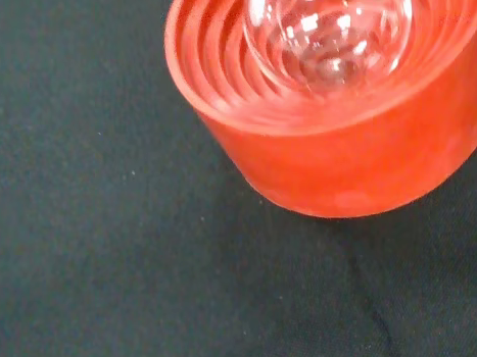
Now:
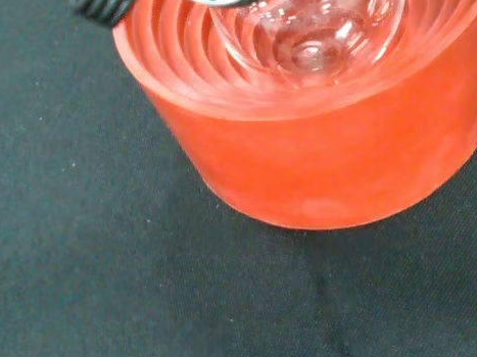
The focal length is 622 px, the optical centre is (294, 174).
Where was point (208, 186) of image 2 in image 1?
[252, 185]
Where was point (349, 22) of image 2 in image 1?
[364, 41]
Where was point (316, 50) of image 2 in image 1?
[337, 65]
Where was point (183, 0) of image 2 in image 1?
[222, 30]
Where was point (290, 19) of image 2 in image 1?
[314, 44]
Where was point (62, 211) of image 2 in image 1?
[128, 214]
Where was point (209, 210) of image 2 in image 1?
[254, 206]
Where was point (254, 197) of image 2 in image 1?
[293, 193]
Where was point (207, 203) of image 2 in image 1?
[251, 200]
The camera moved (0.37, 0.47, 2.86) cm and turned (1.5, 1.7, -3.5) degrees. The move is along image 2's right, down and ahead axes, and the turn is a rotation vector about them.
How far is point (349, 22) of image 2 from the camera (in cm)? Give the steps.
In image 1: (364, 41)
Lens distortion: small
With the camera's turn undone = (364, 41) rotated by (-1.5, -1.7, 3.5) degrees = (352, 62)
Disparity in y = 62 - 22 = 40 px
Pixels from centre = 62 - 174 = -112 px
Depth = (focal length × move down - pixels from centre × move ahead) / disparity = (622 × 0.47 - (-112) × 2.86) / 40 = (292.34 - (-320.32)) / 40 = 612.66 / 40 = 15.3 cm
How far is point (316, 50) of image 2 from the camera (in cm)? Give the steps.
In image 1: (337, 65)
Lens distortion: small
With the camera's turn undone = (337, 65) rotated by (-1.5, -1.7, 3.5) degrees = (324, 84)
Disparity in y = 84 - 50 = 34 px
Pixels from centre = 84 - 174 = -90 px
Depth = (focal length × move down - pixels from centre × move ahead) / disparity = (622 × 0.47 - (-90) × 2.86) / 34 = (292.34 - (-257.4)) / 34 = 549.74 / 34 = 16.2 cm
